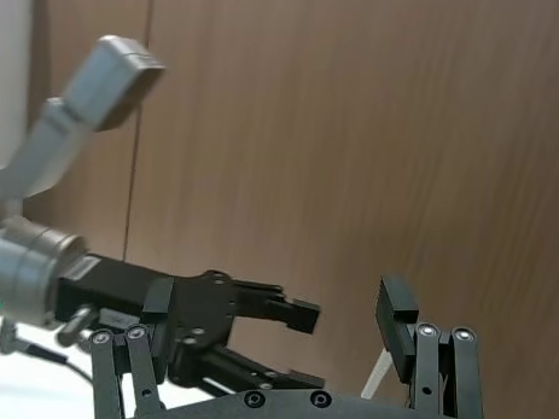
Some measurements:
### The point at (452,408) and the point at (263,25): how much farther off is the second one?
~497 mm

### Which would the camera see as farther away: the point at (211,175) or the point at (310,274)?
the point at (211,175)

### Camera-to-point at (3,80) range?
~1178 mm

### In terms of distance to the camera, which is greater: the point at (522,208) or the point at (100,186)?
the point at (100,186)

